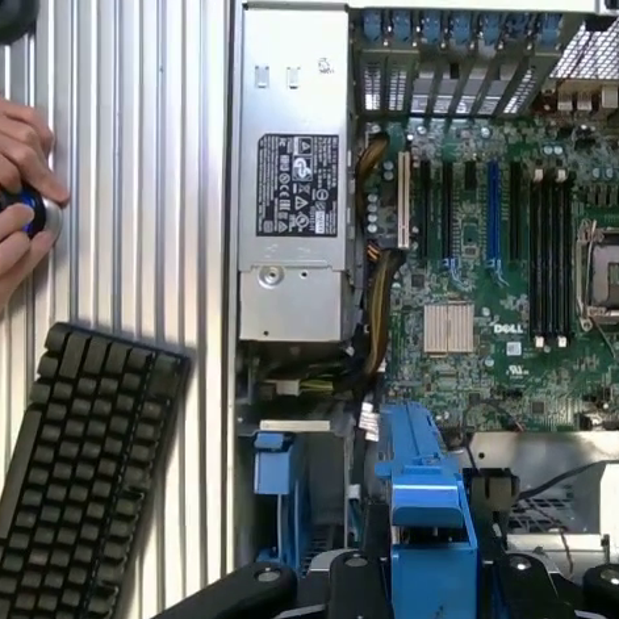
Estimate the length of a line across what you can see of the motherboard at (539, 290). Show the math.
Real span ≈ 29.3 cm
Edge pixels: (538, 112), (541, 430)
Span in the image = √((541 - 538)² + (430 - 112)²) = 318 px
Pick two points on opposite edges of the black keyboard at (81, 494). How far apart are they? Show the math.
Real span ≈ 12.2 cm
Edge pixels: (8, 473), (140, 512)
Span in the image = √((140 - 8)² + (512 - 473)²) = 138 px
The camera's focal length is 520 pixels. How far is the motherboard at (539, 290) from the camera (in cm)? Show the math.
Depth = focal length × real span / span in the image = 520 × 29.3 / 318 = 47.9 cm
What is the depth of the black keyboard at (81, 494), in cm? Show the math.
Depth = focal length × real span / span in the image = 520 × 12.2 / 138 = 46.0 cm
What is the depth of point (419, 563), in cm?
10.3
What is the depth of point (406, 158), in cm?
46.0
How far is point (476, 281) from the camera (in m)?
0.472
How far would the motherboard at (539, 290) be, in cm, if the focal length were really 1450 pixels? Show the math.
Depth = focal length × real span / span in the image = 1450 × 29.3 / 318 = 133.6 cm
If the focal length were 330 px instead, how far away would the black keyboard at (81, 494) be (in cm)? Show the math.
Depth = focal length × real span / span in the image = 330 × 12.2 / 138 = 29.2 cm
